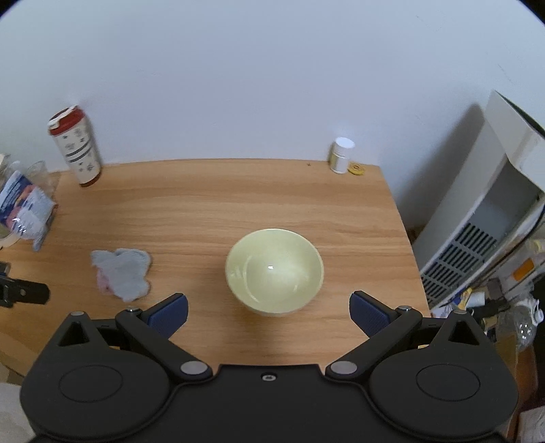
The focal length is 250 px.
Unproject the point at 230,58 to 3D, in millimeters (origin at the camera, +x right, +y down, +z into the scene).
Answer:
(-75, -311, 358)

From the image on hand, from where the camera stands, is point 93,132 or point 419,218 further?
point 419,218

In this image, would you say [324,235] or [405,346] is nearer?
[405,346]

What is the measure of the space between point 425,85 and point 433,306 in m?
0.530

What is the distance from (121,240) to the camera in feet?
1.301

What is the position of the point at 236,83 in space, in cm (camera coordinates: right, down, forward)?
(-6.7, -28.0, 39.8)

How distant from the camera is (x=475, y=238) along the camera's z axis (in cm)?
36.9

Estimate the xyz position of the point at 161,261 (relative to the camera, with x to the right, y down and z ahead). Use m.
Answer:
(-0.178, 0.038, 0.375)

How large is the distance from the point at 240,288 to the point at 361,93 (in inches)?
15.86

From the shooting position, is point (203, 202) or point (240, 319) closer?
point (240, 319)

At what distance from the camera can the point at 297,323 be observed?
32.5cm

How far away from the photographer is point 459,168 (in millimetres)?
511

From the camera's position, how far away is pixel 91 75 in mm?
337

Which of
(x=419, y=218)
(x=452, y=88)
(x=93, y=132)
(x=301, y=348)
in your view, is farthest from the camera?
(x=419, y=218)

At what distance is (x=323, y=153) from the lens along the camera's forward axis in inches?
20.54

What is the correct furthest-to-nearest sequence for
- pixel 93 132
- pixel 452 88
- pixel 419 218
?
pixel 419 218 > pixel 93 132 > pixel 452 88

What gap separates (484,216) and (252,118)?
47.2 centimetres

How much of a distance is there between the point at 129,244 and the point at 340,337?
36.7 cm

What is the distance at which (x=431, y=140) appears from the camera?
0.464 metres

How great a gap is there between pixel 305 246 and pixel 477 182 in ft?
1.089

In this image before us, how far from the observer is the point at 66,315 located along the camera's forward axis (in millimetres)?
301

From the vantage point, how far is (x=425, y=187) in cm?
57.5

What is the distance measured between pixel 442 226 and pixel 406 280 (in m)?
0.194
